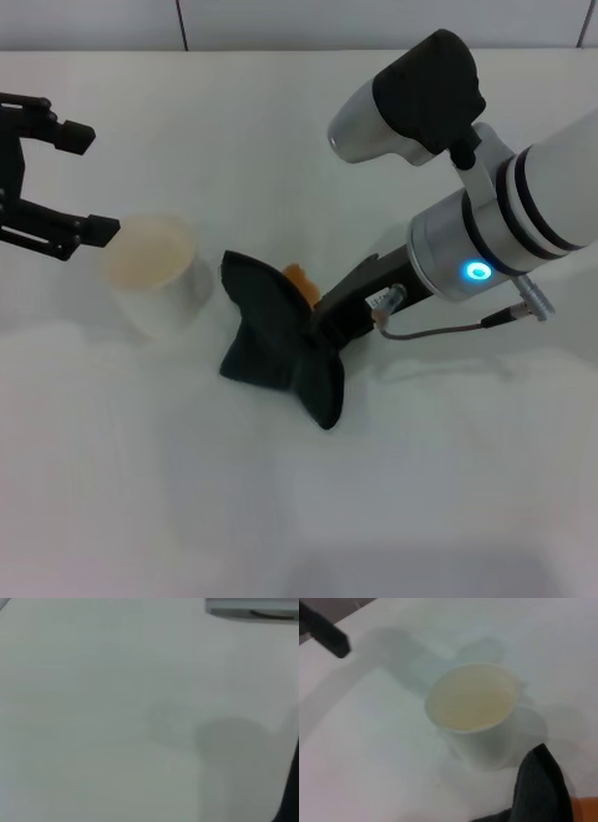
quick q: the surface at (230, 704) under 90 cm from the cam? (yes/no) -> Yes
hey which is further back, the surface at (48, 645) or the surface at (188, 743) -> The surface at (48, 645)
How far is the surface at (12, 769) from where the picture was taken in centimeters? No need to be exact. -> About 55 cm
For this photo, is the surface at (298, 638) or the surface at (37, 749) closer to the camera? -> The surface at (37, 749)
Tell me the distance from the viewpoint to the surface at (158, 657). Report lengths in centimeters. No need to be exact. -> About 70 cm
I'm wondering how far the surface at (12, 769) is from the surface at (37, 749). Report lengths in centimeters. No need to be exact. -> About 3 cm
Length of the straight line joining the surface at (298, 638) and the surface at (188, 743) in centimeters? No need to be exact. -> About 22 cm
